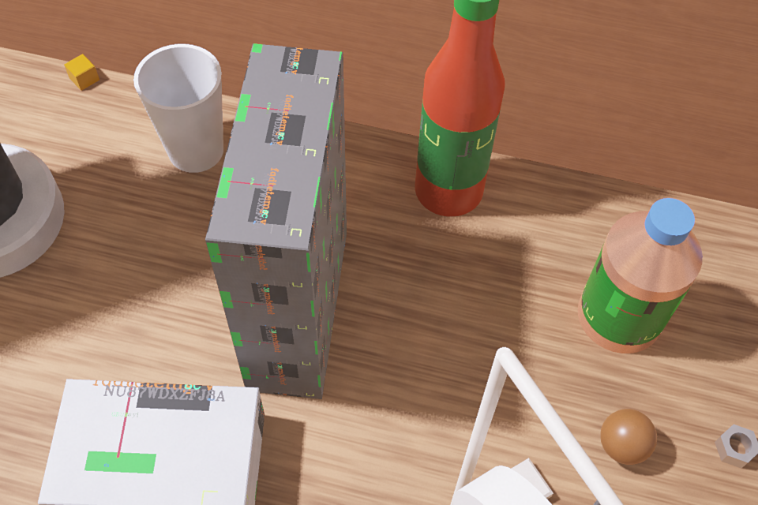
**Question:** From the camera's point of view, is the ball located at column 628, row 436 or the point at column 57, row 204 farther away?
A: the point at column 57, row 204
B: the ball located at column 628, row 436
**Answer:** A

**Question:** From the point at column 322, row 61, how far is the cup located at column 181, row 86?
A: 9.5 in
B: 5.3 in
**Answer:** A

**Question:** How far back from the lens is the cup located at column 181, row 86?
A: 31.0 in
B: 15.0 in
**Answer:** A

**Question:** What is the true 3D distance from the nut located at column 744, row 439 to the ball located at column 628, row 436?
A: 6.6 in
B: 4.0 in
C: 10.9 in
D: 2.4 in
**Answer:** B

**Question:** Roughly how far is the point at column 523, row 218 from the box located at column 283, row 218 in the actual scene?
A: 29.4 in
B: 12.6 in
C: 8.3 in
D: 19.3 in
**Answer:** B

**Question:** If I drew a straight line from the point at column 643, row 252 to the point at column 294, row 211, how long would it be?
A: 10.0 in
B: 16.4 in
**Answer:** A

